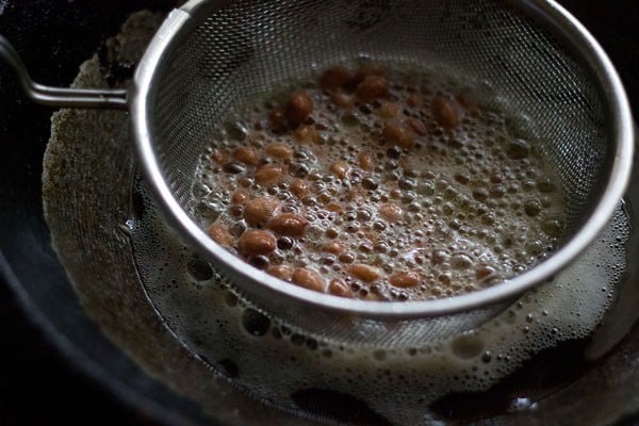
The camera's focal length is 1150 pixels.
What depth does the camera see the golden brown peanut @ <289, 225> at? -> 40.6 cm
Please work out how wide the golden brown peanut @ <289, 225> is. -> 0.8 cm
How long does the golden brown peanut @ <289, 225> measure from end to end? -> 1.4 cm
